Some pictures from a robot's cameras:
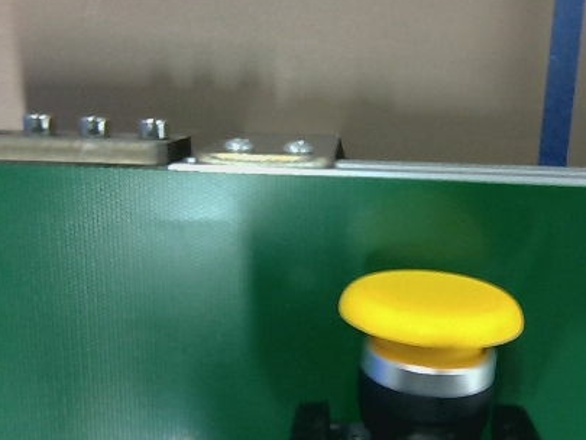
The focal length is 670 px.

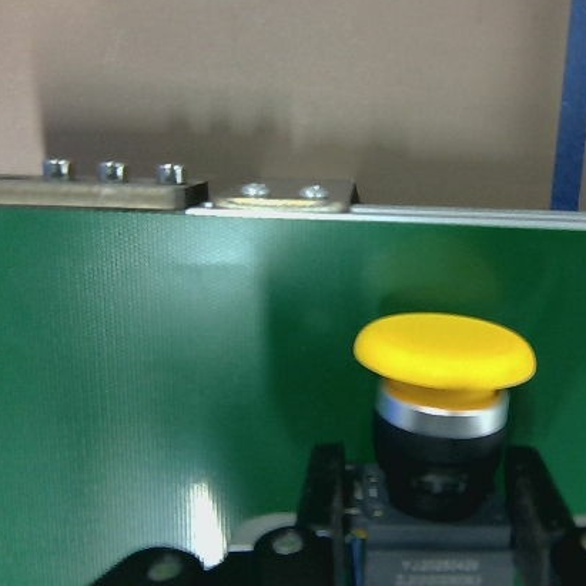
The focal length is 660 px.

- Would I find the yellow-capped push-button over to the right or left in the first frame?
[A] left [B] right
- [B]
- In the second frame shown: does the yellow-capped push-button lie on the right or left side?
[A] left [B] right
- [B]
